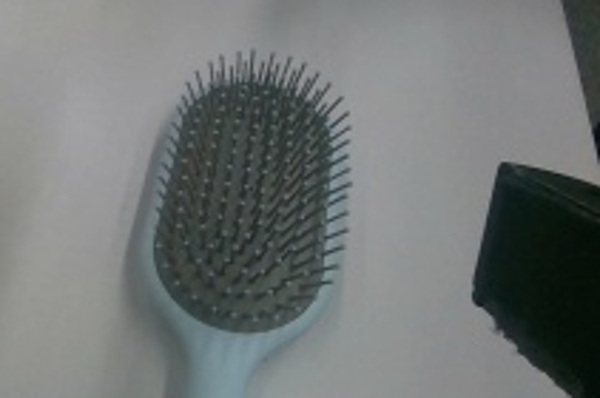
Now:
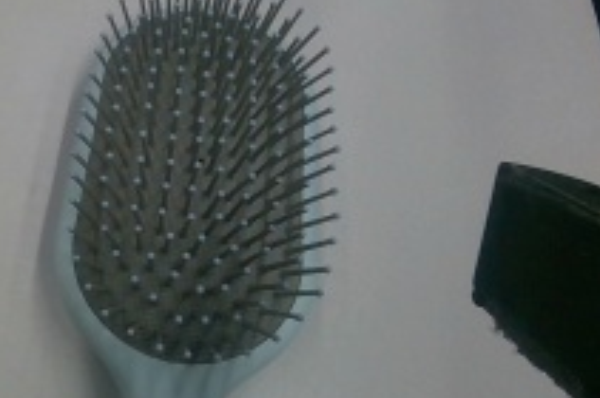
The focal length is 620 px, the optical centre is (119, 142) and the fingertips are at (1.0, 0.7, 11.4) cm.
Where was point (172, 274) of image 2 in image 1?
[225, 260]
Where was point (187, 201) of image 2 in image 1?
[239, 211]
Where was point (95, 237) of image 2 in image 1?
[170, 233]
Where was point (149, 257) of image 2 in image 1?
[209, 247]
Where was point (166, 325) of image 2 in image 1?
[220, 300]
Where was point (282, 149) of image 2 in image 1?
[312, 181]
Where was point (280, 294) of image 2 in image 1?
[306, 285]
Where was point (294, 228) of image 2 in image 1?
[318, 237]
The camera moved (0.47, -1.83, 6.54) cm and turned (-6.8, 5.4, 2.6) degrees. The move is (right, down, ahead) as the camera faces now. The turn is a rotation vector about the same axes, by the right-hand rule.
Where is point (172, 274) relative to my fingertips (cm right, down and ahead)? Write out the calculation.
In image 1: (225, 260)
Lens distortion: small
Corrected for the turn = (225, 260) rotated by (6.8, -5.4, -2.6) degrees = (168, 181)
Parallax in y = 181 - 274 = -93 px
Pixels from centre = 181 - 142 = 39 px
Depth = (focal length * move down - pixels from centre * move ahead) / parallax = (620 * (-1.83) - 39 * 6.54) / (-93) = (-1134.6 - 255.06) / (-93) = -1389.66 / (-93) = 14.9 cm
Right of the camera = (x - centre x) * depth / focal length = (172 - 119) * 14.9 / 620 = 1.3 cm
Down from the camera = (y - centre y) * depth / focal length = (274 - 142) * 14.9 / 620 = 3.2 cm
From the fingertips = (right, down, depth) - fingertips = (1.3, 3.2, 14.9) - (1.0, 0.7, 11.4) = (0.3, 2.5, 3.5) cm
Between the fingers? no
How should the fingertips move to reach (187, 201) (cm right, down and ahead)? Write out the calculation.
In image 1: (239, 211)
Lens distortion: small
Corrected for the turn = (239, 211) rotated by (6.8, -5.4, -2.6) degrees = (180, 133)
Parallax in y = 133 - 201 = -68 px
Pixels from centre = 133 - 142 = -9 px
Depth = (focal length * move down - pixels from centre * move ahead) / parallax = (620 * (-1.83) - (-9) * 6.54) / (-68) = (-1134.6 - (-58.86)) / (-68) = -1075.74 / (-68) = 15.8 cm
Right of the camera = (x - centre x) * depth / focal length = (187 - 119) * 15.8 / 620 = 1.7 cm
Down from the camera = (y - centre y) * depth / focal length = (201 - 142) * 15.8 / 620 = 1.5 cm
From the fingertips = (right, down, depth) - fingertips = (1.7, 1.5, 15.8) - (1.0, 0.7, 11.4) = (0.7, 0.8, 4.4) cm
Between the fingers? no
